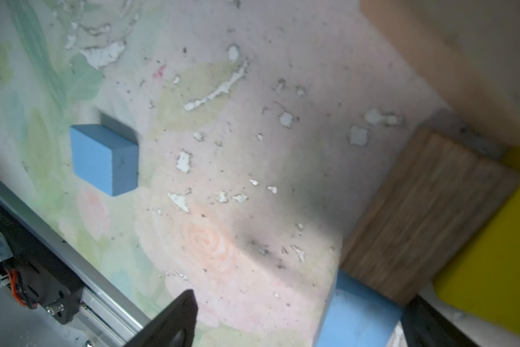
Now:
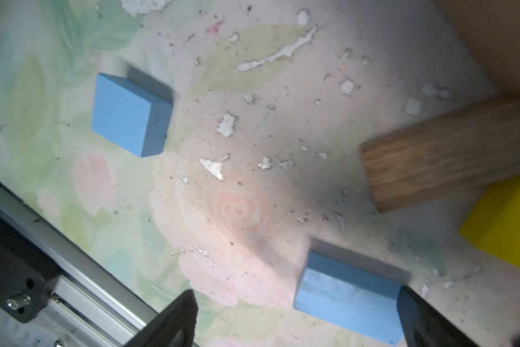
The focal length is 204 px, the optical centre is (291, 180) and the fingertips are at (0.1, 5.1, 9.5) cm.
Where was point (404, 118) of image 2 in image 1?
[350, 149]
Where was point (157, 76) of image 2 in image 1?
[122, 120]
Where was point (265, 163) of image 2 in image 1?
[222, 196]
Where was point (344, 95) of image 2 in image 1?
[284, 128]
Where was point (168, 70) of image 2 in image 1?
[130, 114]
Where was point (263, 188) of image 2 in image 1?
[223, 221]
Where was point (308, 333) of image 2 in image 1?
out of view
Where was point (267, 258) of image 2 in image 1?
[237, 286]
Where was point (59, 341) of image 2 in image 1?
[89, 341]
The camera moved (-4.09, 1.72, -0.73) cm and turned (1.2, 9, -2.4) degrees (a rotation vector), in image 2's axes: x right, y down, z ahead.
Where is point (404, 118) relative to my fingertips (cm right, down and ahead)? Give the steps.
Same point in image 1: (350, 149)
Lens distortion: small
Corrected for the turn = (350, 149) rotated by (-1.2, -9, 2.4) degrees = (318, 156)
Parallax in x = 318 - 404 = -86 px
Pixels from centre = 318 - 291 = 27 px
Depth = (focal length · move right - pixels from centre · move ahead) / parallax = (204 · (-4.09) - 27 · (-0.73)) / (-86) = (-834.36 - (-19.71)) / (-86) = -814.65 / (-86) = 9.5 cm
Right of the camera ≈ 5.2 cm
Down from the camera ≈ -2.7 cm
Offset = (right, down, depth) - fingertips = (5.2, -2.7, 9.5) - (0.1, 5.1, 9.5) = (5.1, -7.8, 0.0) cm
Between the fingers? no
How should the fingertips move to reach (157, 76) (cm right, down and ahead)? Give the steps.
Same point in image 1: (122, 120)
Lens distortion: small
Corrected for the turn = (122, 120) rotated by (-1.2, -9, 2.4) degrees = (64, 106)
Parallax in x = 64 - 157 = -93 px
Pixels from centre = 64 - 291 = -227 px
Depth = (focal length · move right - pixels from centre · move ahead) / parallax = (204 · (-4.09) - (-227) · (-0.73)) / (-93) = (-834.36 - 165.71) / (-93) = -1000.07 / (-93) = 10.8 cm
Right of the camera ≈ -7.2 cm
Down from the camera ≈ -5.1 cm
Offset = (right, down, depth) - fingertips = (-7.2, -5.1, 10.8) - (0.1, 5.1, 9.5) = (-7.3, -10.2, 1.3) cm
Between the fingers? no
